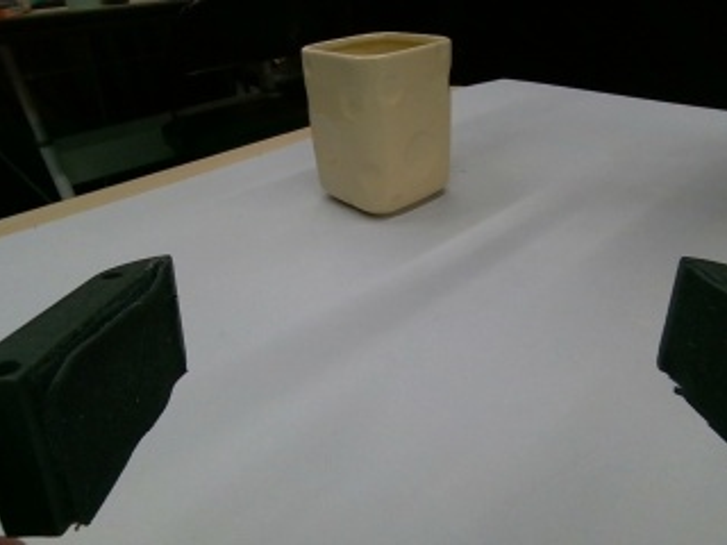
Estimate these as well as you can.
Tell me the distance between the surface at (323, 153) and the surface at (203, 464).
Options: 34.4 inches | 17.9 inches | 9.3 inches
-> 9.3 inches
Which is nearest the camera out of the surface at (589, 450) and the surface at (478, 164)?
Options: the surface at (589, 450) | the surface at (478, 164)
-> the surface at (589, 450)
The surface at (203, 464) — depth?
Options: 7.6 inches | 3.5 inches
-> 7.6 inches
